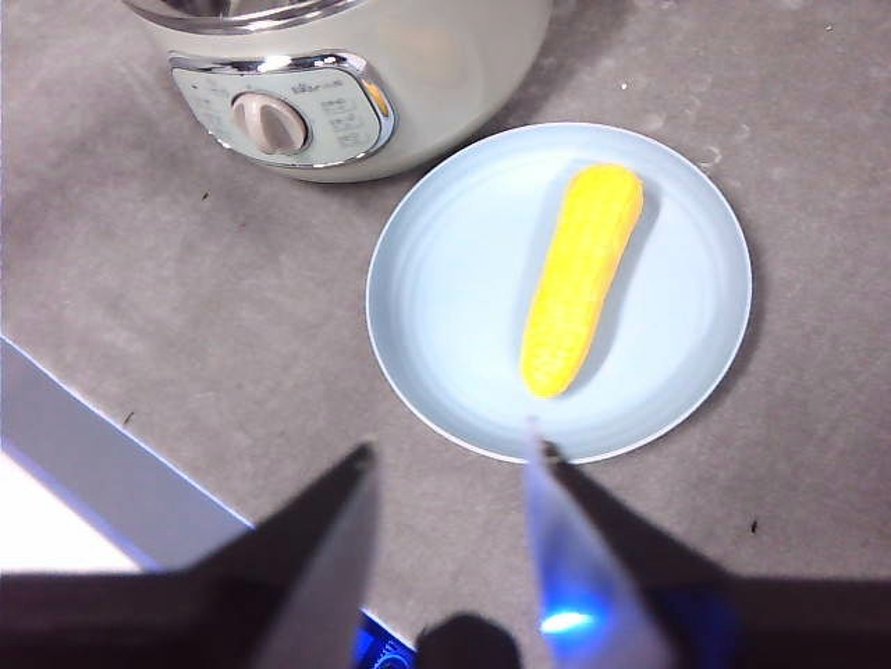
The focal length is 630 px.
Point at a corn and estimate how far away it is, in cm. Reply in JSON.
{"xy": [604, 195], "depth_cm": 33.0}
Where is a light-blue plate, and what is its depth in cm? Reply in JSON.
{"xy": [462, 244], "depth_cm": 37.1}
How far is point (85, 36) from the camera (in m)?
0.53
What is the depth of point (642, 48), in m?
0.41
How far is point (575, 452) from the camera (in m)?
0.30
